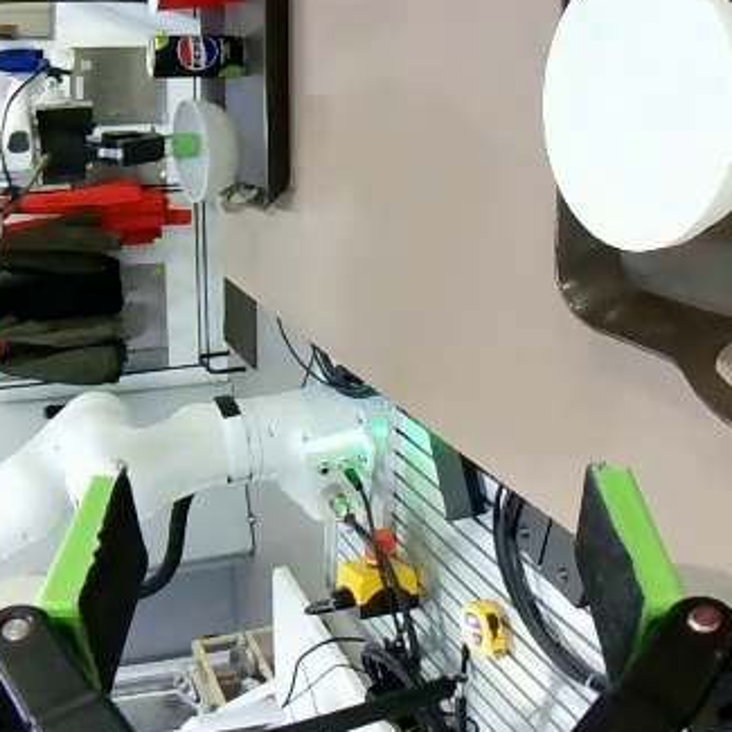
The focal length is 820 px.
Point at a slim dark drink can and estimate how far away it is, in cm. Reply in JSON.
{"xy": [172, 57], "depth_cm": 92.7}
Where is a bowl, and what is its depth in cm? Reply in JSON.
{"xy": [658, 102], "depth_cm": 28.3}
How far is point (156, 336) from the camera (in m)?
4.434
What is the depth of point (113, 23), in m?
4.044
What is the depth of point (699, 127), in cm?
26.4
